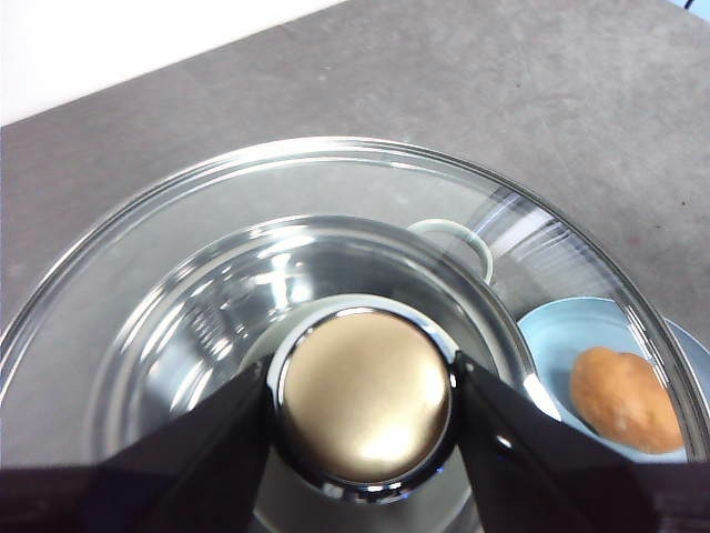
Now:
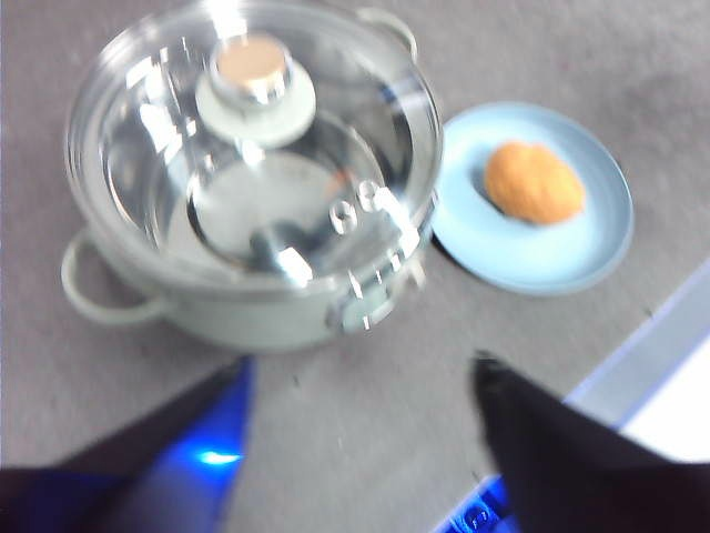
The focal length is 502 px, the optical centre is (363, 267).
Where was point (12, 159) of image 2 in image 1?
[33, 373]
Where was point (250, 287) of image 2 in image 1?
out of view
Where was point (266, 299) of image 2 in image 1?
out of view
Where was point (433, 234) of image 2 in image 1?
hidden
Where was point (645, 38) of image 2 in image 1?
out of view
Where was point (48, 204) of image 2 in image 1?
[67, 431]
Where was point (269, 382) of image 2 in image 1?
out of view
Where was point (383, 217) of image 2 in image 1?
hidden
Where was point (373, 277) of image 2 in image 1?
out of view
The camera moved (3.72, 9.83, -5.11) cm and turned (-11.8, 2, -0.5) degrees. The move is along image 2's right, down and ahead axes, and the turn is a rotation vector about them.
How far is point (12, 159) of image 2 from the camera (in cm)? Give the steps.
In image 1: (33, 373)
Lens distortion: small
With the camera's turn undone = (33, 373) rotated by (11.8, -2, 0.5) degrees = (14, 266)
Shift in y = 266 - 159 = 107 px
Pixels from centre = 266 - 267 = -1 px
Depth = (focal length * move down - pixels from centre * move ahead) / shift = (502 * 9.83 - (-1) * (-5.11)) / 107 = (4934.66 - 5.11) / 107 = 4929.55 / 107 = 46.1 cm
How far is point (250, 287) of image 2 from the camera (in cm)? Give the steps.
In image 1: out of view, so can't triangulate
Depth by eye: about 29.2 cm
